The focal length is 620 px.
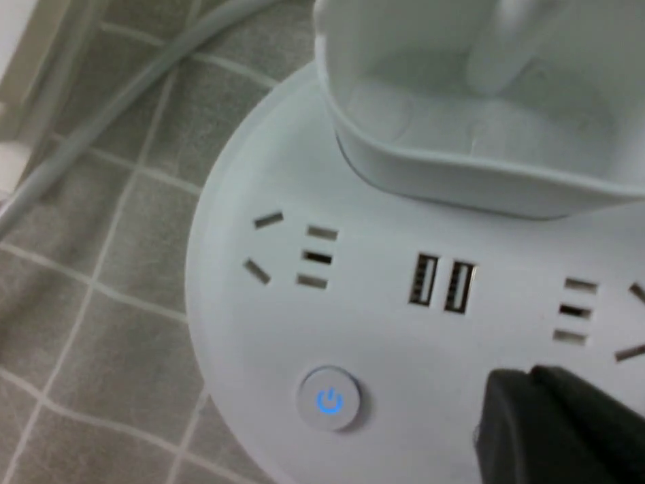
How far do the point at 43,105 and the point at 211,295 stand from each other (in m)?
0.086

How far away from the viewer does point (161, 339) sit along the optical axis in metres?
0.196

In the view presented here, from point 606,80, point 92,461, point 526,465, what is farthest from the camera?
point 92,461

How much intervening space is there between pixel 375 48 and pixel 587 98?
57mm

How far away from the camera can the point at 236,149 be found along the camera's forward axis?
177 millimetres

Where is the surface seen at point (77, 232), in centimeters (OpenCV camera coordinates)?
(-8.0, -0.3, 19.8)

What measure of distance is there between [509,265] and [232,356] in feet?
0.257

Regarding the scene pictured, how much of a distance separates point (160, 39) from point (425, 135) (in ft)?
0.301

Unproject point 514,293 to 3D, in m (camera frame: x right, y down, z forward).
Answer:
(0.050, 0.013, 0.165)

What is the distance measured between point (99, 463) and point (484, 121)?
158 mm

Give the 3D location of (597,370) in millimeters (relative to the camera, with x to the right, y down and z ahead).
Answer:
(70, 33, 163)

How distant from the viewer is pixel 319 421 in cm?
16.5

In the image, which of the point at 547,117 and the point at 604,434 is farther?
the point at 547,117

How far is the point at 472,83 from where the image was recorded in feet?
0.555

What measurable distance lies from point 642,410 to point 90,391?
0.528ft

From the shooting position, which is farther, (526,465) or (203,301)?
(203,301)

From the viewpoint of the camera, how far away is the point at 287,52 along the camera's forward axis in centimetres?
19.3

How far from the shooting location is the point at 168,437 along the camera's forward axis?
196 mm

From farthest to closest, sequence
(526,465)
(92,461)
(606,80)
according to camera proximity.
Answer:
(92,461), (606,80), (526,465)

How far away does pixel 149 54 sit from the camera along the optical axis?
0.198m

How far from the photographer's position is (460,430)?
0.164 m

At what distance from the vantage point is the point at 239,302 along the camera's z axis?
169 millimetres

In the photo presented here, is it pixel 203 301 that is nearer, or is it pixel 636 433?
pixel 636 433
